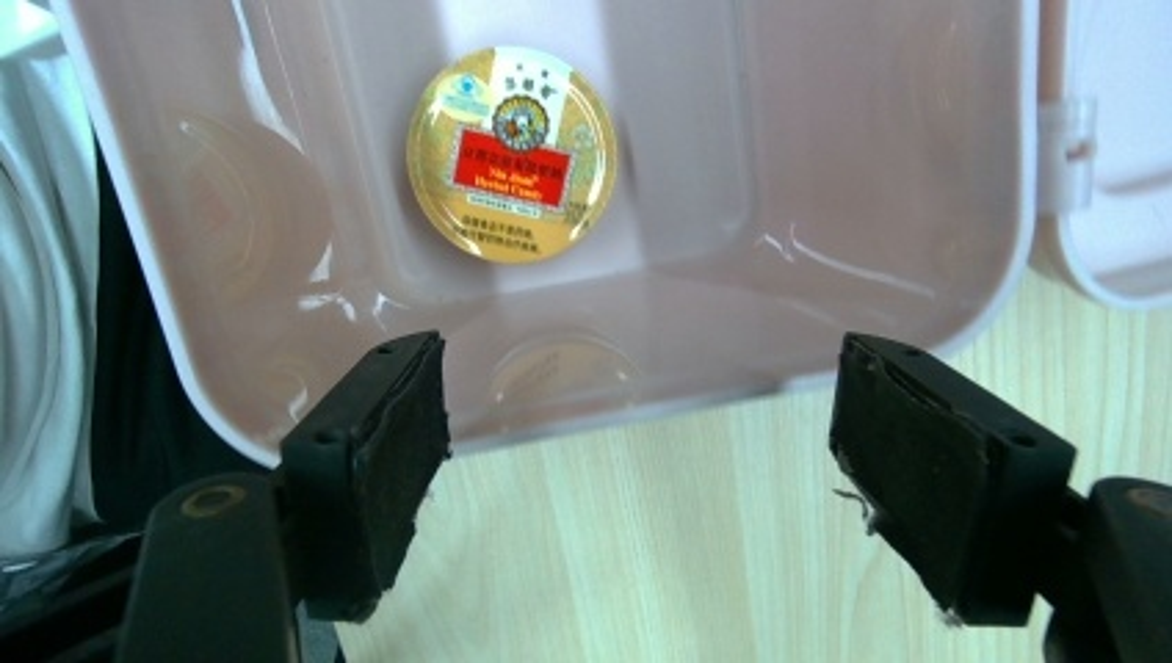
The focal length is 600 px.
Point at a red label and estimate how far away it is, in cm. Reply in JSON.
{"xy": [523, 175], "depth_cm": 19.8}
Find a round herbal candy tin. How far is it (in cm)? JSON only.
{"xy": [509, 142], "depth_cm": 19.5}
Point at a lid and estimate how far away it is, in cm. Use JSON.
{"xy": [1104, 81], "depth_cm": 14.0}
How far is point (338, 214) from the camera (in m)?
0.220
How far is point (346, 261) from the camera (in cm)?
22.2
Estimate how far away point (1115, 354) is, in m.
0.261
